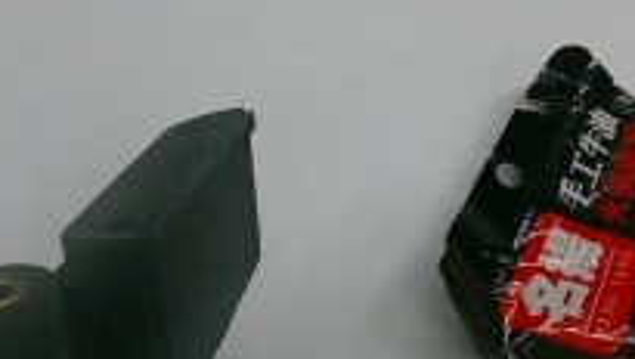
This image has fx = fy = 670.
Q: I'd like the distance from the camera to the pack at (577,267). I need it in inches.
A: It's 6.9 in away.
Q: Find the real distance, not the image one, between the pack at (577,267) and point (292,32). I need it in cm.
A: Roughly 13.8 cm in a straight line.
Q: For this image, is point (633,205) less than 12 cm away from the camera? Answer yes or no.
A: No
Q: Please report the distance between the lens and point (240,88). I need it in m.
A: Its depth is about 0.239 m.
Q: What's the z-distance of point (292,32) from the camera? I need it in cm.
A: Maybe 25.7 cm.
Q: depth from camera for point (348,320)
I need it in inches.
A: It's roughly 7.2 in from the lens.
